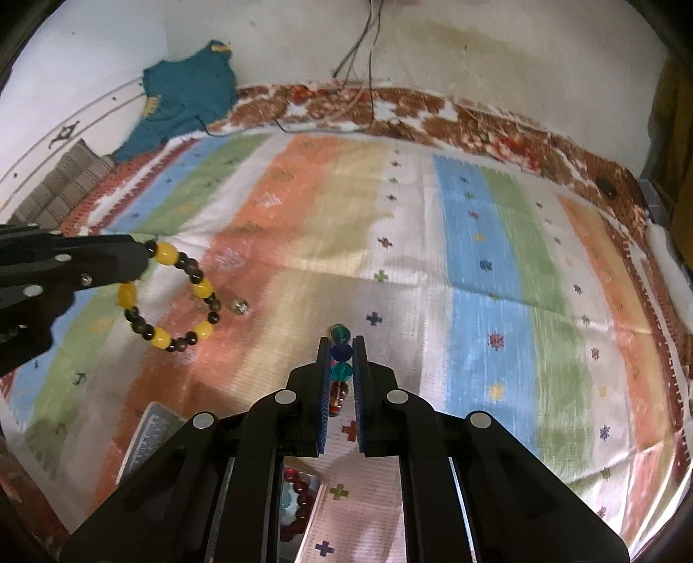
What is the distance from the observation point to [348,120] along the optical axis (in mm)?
620

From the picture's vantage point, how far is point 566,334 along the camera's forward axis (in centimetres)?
26.1

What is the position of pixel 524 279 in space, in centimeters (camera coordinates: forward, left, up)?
(31.5, -25.1, 0.5)

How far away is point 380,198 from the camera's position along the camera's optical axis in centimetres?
40.6

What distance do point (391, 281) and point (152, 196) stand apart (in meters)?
0.494

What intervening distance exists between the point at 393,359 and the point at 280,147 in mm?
490

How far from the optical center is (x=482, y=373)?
23.7 centimetres

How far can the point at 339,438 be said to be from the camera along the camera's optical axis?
0.663ft

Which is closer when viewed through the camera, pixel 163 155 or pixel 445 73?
pixel 163 155

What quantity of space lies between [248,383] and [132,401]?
136mm

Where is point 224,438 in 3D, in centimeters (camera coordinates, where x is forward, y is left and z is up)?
(6.3, 3.6, -4.6)

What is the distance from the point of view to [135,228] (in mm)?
354

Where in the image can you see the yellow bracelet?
[173, 295]

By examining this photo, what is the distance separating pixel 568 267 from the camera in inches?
13.34

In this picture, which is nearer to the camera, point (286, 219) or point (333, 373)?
point (333, 373)

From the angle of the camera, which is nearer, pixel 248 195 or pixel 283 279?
pixel 283 279

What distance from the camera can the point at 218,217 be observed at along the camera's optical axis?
370 mm

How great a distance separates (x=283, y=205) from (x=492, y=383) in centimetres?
37.0
